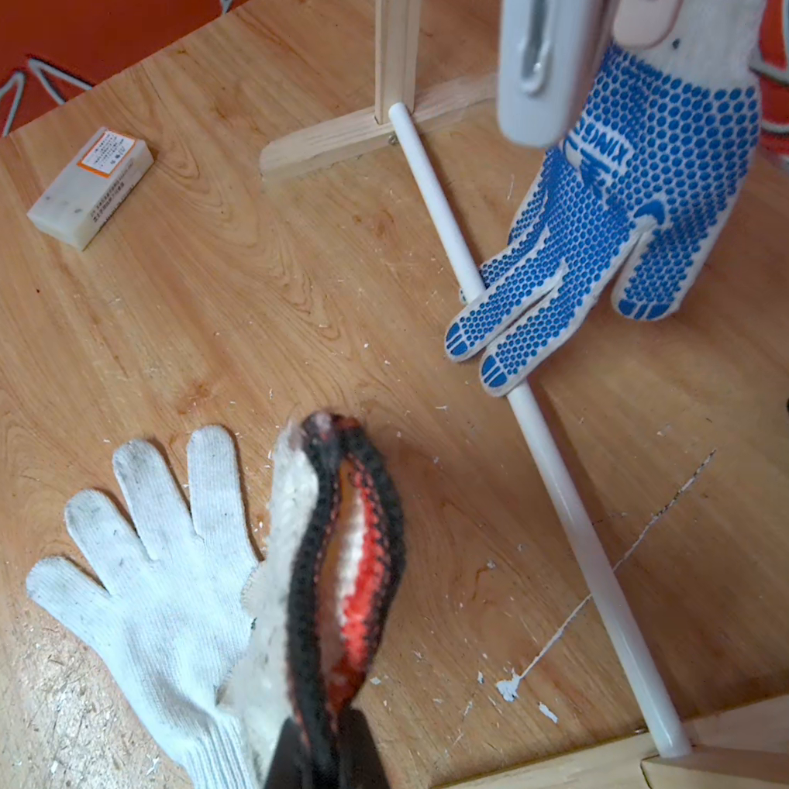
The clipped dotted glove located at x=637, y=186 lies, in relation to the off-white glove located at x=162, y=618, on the right side of it in the image.
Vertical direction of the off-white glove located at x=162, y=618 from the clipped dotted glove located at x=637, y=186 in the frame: down
